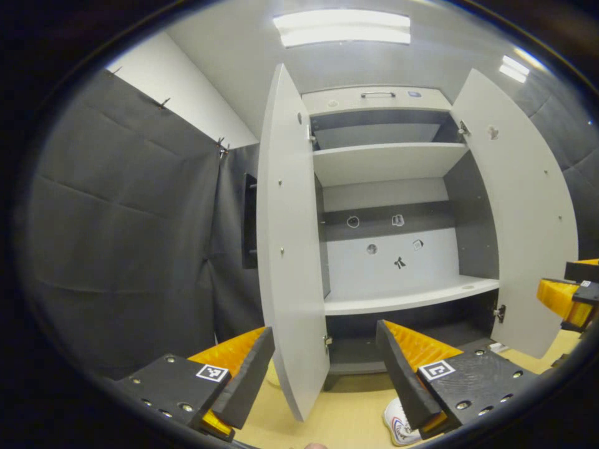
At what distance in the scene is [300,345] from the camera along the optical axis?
269 millimetres

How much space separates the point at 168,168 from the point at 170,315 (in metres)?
0.850

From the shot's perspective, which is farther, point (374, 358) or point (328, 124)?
point (328, 124)

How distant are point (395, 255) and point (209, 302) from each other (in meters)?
1.008

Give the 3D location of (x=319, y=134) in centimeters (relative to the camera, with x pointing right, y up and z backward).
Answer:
(7.0, 40.4, -71.1)

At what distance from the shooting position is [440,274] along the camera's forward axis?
0.604 m

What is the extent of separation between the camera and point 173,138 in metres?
0.930

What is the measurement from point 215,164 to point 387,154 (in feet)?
3.993

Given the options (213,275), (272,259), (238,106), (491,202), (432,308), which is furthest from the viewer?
(238,106)

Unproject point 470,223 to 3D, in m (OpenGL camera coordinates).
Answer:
(0.558, 0.007, -0.481)

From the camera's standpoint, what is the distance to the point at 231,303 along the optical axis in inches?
43.45

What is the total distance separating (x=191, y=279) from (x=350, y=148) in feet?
3.312

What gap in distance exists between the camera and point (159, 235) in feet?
2.596

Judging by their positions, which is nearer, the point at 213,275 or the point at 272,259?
the point at 272,259

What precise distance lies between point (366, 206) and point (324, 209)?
0.546ft

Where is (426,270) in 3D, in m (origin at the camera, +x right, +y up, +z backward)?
(0.475, -0.198, -0.626)

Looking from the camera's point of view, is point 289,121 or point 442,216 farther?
point 442,216

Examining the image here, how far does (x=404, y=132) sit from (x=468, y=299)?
0.770 meters

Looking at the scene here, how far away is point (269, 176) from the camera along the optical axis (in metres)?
0.259

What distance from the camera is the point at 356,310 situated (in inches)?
16.30

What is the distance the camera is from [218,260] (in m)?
1.165

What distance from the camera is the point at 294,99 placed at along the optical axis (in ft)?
1.408

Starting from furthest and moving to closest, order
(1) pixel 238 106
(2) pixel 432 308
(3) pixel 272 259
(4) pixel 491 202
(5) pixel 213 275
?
(1) pixel 238 106, (5) pixel 213 275, (2) pixel 432 308, (4) pixel 491 202, (3) pixel 272 259
